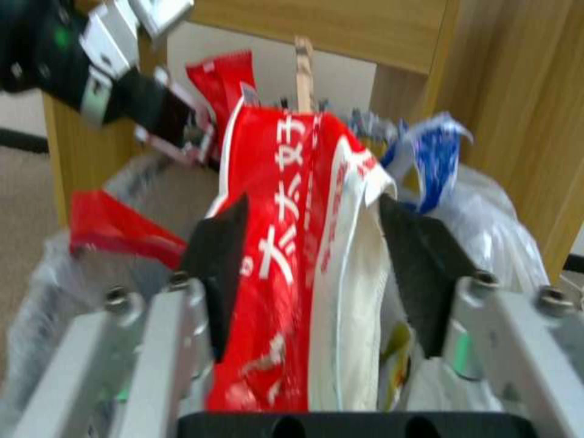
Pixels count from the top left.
- depth check: the spot at pixel (490, 212) vs the spot at pixel (125, 79), which is farther
- the spot at pixel (125, 79)
- Estimate depth: the spot at pixel (517, 121).
- 39.4 cm
- Along the viewing direction, how far away is the spot at pixel (556, 157)?
- 32.7 cm
- Distance of the spot at pixel (112, 100) from the lens?
- 19.9 cm
- In terms of distance to the camera, which is greater: the spot at pixel (521, 159) or the spot at pixel (108, 93)?
- the spot at pixel (521, 159)
- How far do you reckon the spot at pixel (112, 100) is from the spot at pixel (108, 93)?
- 0.4 cm
- So how far is the spot at pixel (490, 212) from the spot at pixel (556, 157)?
- 25.2 cm
